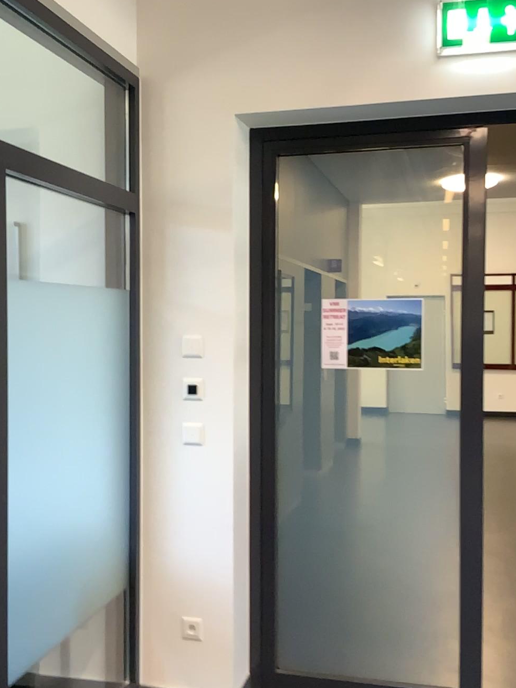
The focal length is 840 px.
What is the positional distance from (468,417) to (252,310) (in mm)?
973

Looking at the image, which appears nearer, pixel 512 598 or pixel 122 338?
pixel 122 338

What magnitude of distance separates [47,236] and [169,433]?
99 cm

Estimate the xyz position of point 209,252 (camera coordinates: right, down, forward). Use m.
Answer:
(-0.20, -0.38, 3.43)

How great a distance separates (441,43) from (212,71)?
0.90m

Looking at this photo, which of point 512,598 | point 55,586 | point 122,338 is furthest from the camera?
point 512,598

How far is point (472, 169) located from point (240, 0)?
1.15 m

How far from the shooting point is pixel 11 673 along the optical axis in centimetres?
260

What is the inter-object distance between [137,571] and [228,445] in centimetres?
66

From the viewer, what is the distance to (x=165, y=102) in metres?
3.44

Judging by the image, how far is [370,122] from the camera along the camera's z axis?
332 cm

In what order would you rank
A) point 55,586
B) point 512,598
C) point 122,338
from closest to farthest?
point 55,586 < point 122,338 < point 512,598

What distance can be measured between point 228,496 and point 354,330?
0.87 meters

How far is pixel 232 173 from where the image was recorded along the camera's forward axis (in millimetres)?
3392

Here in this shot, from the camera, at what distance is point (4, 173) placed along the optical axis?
2403mm

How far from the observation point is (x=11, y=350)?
2.52 m

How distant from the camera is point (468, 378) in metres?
3.42

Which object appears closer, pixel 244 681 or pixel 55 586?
pixel 55 586

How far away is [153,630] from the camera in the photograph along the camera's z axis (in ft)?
11.6

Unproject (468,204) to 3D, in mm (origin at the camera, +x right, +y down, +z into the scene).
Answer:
(849, -562, 3431)

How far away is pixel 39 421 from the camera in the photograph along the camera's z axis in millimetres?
2723

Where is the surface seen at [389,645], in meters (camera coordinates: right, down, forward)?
(0.56, 1.29, 3.64)
